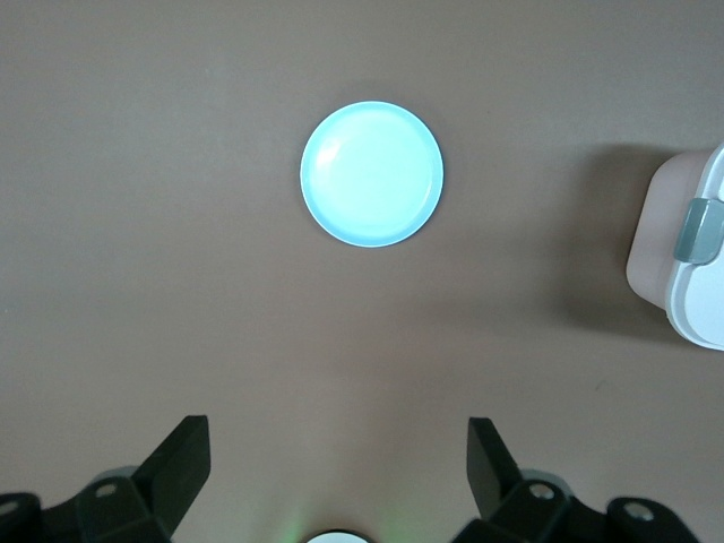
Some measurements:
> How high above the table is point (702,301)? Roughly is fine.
16cm
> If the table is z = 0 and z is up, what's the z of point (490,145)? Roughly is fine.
0cm
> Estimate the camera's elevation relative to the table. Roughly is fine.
60cm
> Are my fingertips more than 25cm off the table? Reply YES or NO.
YES
